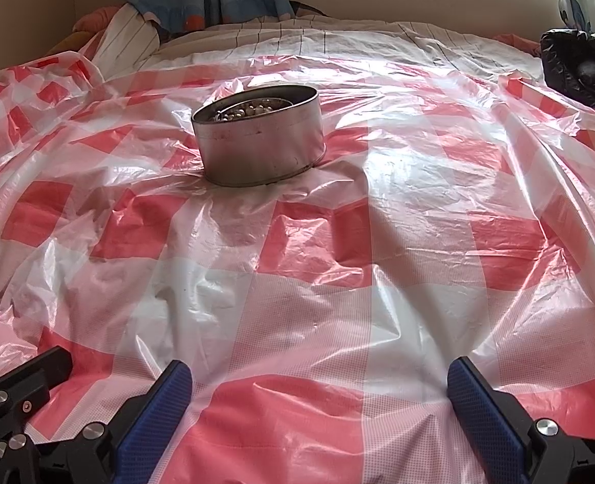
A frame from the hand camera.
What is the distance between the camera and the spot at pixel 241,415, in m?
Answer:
I'd say 0.090 metres.
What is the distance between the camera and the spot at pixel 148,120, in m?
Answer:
I'd say 0.286 metres.
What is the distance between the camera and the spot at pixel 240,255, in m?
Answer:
I'd say 0.158 metres.
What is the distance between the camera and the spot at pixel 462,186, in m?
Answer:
I'd say 0.179 metres.
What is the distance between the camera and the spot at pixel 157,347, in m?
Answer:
I'd say 0.121 metres.
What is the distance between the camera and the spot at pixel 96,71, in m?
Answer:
I'd say 0.487 metres.
